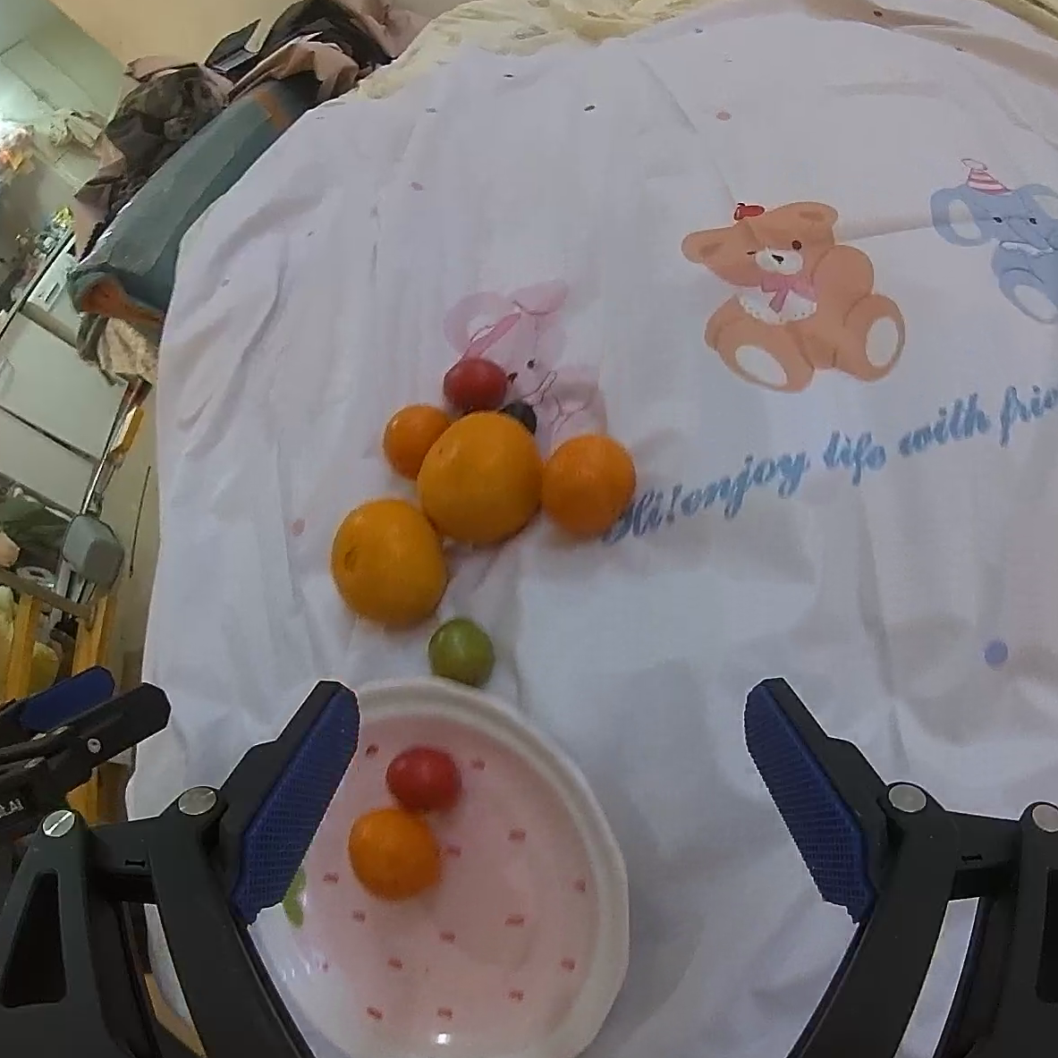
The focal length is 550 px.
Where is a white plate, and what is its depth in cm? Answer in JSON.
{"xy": [605, 909], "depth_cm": 16.9}
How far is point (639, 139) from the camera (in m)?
0.337
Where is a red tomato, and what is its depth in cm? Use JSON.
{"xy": [421, 778], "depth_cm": 21.7}
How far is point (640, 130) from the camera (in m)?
0.342
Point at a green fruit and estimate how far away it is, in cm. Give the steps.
Pixel: (461, 650)
Edge pixels: (429, 641), (496, 660)
Apparent size = sqrt((496 - 429)^2 + (660 - 641)^2) = 70 px
True size: about 3.2 cm
Depth = focal length * true size / apparent size = 550 * 3.2 / 70 = 25.1 cm
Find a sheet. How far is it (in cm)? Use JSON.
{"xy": [931, 571], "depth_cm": 18.0}
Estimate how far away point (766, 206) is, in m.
0.267
